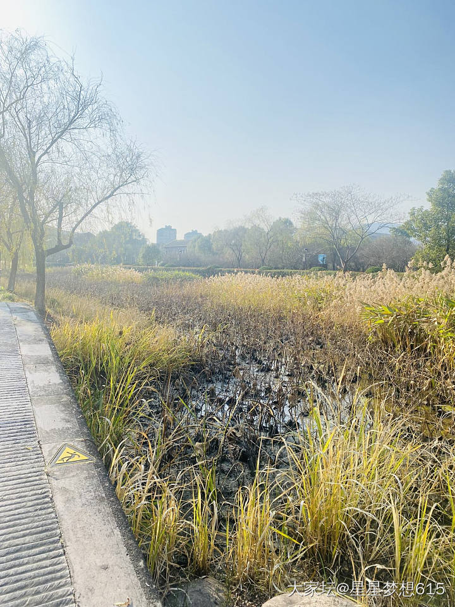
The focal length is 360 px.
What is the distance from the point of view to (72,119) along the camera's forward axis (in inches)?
318

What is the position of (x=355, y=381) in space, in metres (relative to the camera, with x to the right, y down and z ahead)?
(1.52, 0.93, 4.32)

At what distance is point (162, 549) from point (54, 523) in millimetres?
544

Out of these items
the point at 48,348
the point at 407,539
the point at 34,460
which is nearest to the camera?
the point at 407,539

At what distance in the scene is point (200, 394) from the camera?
4031mm

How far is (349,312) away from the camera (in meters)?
6.10

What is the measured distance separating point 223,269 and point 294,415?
101 feet

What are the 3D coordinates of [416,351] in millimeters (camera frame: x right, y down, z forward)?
(2242, 565, 4301)

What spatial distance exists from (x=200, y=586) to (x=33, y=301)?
34.7ft

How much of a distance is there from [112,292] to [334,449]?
390 inches

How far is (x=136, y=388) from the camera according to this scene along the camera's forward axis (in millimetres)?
3951

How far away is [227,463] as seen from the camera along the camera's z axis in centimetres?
271

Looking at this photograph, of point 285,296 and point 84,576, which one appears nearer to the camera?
point 84,576

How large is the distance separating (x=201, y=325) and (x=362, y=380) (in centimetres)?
365

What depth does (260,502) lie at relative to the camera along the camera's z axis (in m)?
2.25

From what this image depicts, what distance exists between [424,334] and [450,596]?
3167 mm

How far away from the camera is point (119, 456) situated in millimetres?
2240

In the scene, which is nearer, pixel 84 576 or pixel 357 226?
pixel 84 576

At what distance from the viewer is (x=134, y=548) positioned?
4.81ft

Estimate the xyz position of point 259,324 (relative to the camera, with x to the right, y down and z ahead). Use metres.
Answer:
(0.58, 0.39, 6.62)

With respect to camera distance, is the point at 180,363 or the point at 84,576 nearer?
the point at 84,576

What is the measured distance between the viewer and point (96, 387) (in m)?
3.67

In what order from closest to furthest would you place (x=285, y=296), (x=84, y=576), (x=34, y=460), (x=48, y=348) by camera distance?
(x=84, y=576), (x=34, y=460), (x=48, y=348), (x=285, y=296)
